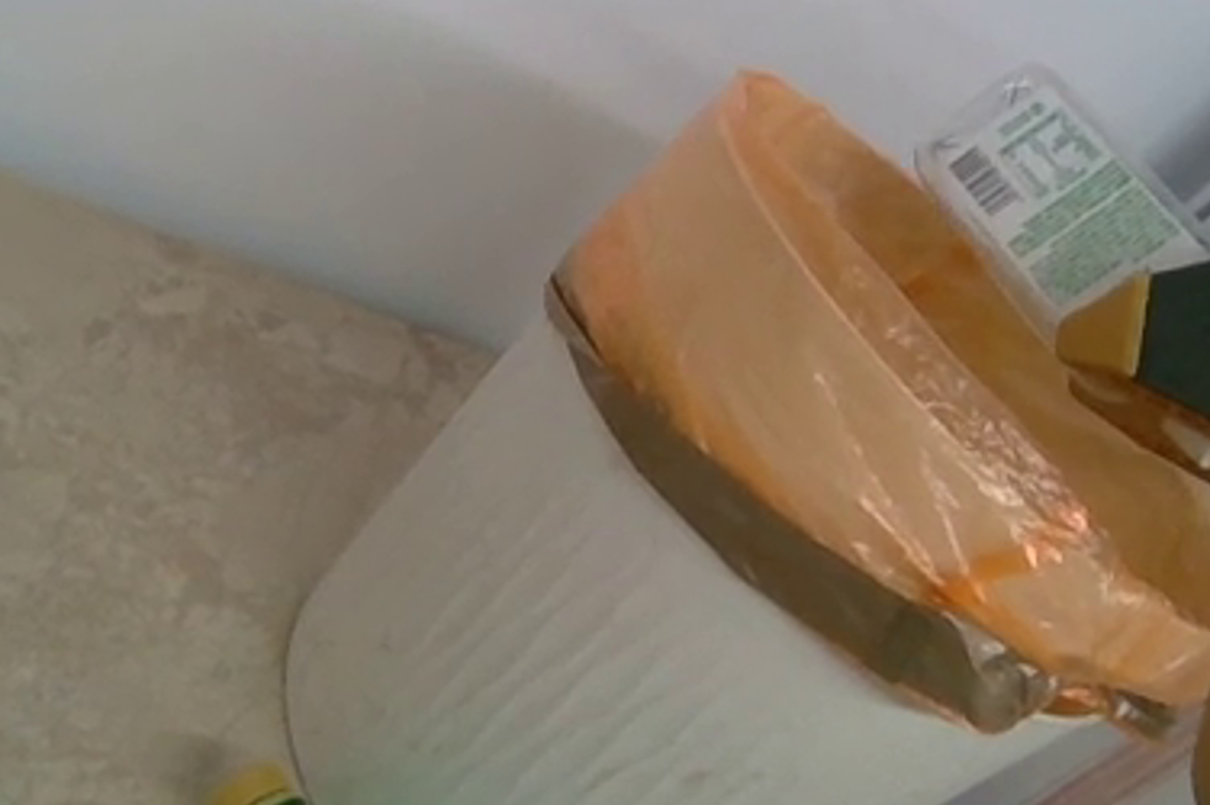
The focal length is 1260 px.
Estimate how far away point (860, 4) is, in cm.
74.8
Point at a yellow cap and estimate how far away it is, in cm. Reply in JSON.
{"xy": [252, 796], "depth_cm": 43.8}
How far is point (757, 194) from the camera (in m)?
0.384
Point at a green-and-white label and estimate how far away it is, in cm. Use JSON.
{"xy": [1044, 175], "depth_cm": 47.7}
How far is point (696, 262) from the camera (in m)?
0.395
